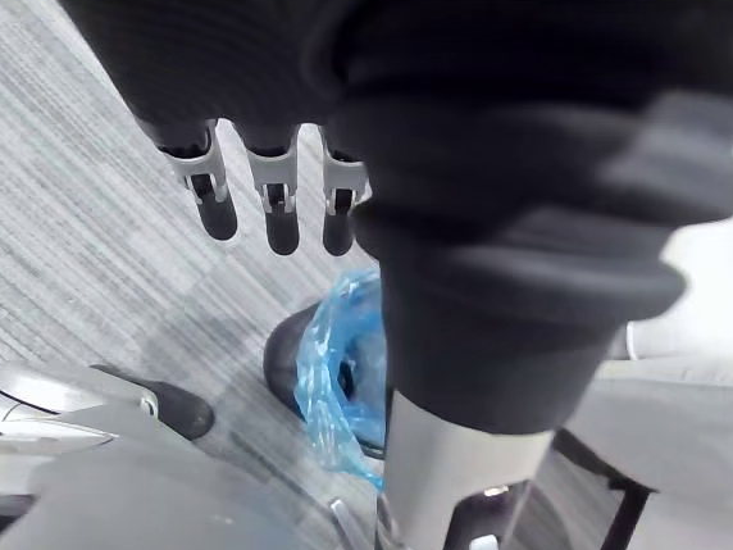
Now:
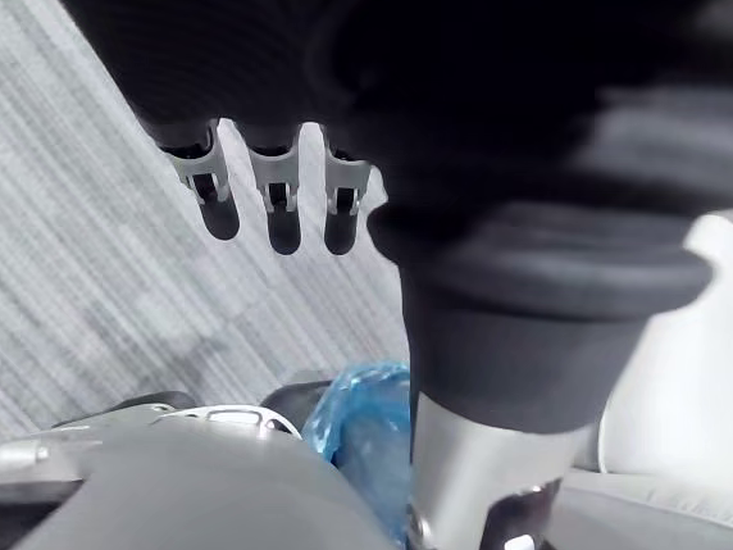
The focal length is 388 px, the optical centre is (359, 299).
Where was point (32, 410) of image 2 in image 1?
[47, 357]
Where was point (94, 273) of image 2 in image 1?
[81, 217]
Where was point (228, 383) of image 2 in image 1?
[235, 316]
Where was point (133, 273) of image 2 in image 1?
[121, 213]
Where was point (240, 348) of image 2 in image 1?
[242, 280]
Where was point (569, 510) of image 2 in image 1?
[600, 405]
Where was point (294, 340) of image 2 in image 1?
[297, 268]
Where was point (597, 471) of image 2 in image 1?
[628, 359]
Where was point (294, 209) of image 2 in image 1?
on the gripper
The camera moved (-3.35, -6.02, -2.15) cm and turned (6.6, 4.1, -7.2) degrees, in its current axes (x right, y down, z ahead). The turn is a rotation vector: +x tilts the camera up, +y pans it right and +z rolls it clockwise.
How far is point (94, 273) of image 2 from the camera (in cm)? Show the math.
Match in image 1: (81, 217)
Lens distortion: small
With the camera's turn undone = (81, 217) rotated by (-6.6, -4.1, 7.2) degrees = (54, 223)
Disparity in y = 223 - 273 = -50 px
Pixels from centre = 223 - 299 = -76 px
Depth = (focal length · move down - pixels from centre · move ahead) / disparity = (388 · (-6.02) - (-76) · (-2.15)) / (-50) = (-2335.76 - 163.4) / (-50) = -2499.16 / (-50) = 50.0 cm
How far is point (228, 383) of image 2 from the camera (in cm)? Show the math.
Match in image 1: (235, 316)
Lens distortion: small
With the camera's turn undone = (235, 316) rotated by (-6.6, -4.1, 7.2) degrees = (198, 344)
Disparity in y = 344 - 383 = -39 px
Pixels from centre = 344 - 299 = 45 px
Depth = (focal length · move down - pixels from centre · move ahead) / disparity = (388 · (-6.02) - 45 · (-2.15)) / (-39) = (-2335.76 - (-96.75)) / (-39) = -2239.01 / (-39) = 57.4 cm
